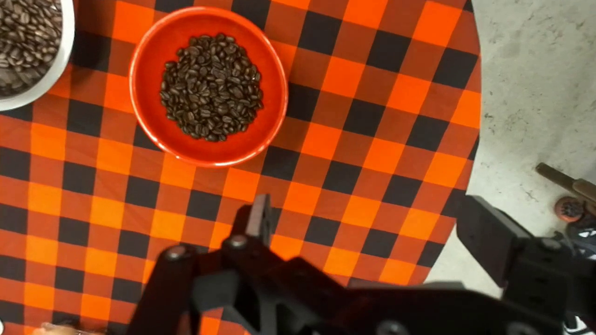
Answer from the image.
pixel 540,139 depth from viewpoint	1.215 m.
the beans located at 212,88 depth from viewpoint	0.383 m.
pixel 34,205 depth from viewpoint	0.448 m.
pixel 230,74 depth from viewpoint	0.381 m.
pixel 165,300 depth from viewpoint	0.089 m.
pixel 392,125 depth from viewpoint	0.418 m.
